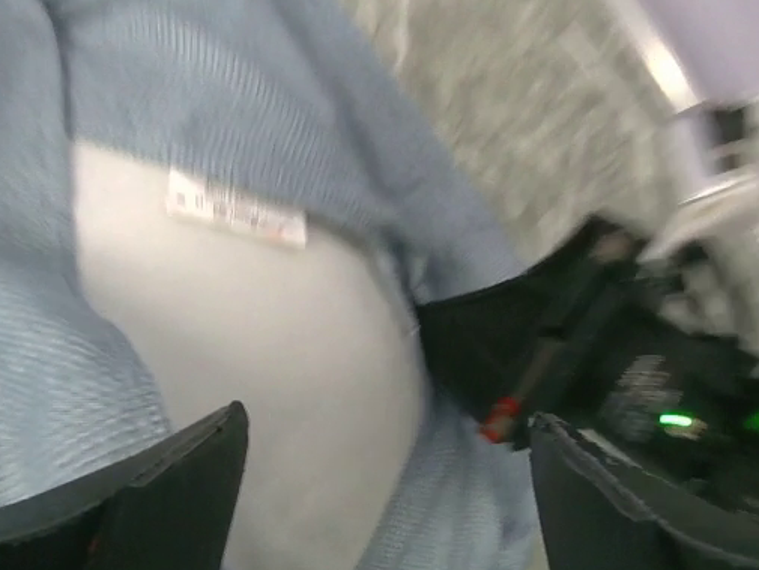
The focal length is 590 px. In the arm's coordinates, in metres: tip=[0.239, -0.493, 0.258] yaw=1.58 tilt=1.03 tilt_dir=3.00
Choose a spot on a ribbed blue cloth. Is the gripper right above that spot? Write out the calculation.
Ribbed blue cloth: at (38, 423)
Going straight down, the gripper lands at: (313, 426)
Offset right in the picture ≈ -0.093 m
Offset up in the picture ≈ -0.001 m
Picture right, in the arm's axes = (cos(yaw), sin(yaw)) = (cos(1.58), sin(1.58)) = (-0.009, 1.000)
Picture up, in the arm's axes = (-sin(yaw), cos(yaw)) = (-1.000, -0.009)
Move = offset right × picture right + offset up × picture up = -0.093 × (-0.009, 1.000) + (-0.001) × (-1.000, -0.009) = (0.002, -0.093) m
New position = tip + move = (0.239, -0.493) + (0.002, -0.093) = (0.241, -0.586) m
Distance to move = √(0.002² + (-0.093)²) = 0.093 m
Lined up (within 0.02 m)? 0.093 ≥ 0.02, so no
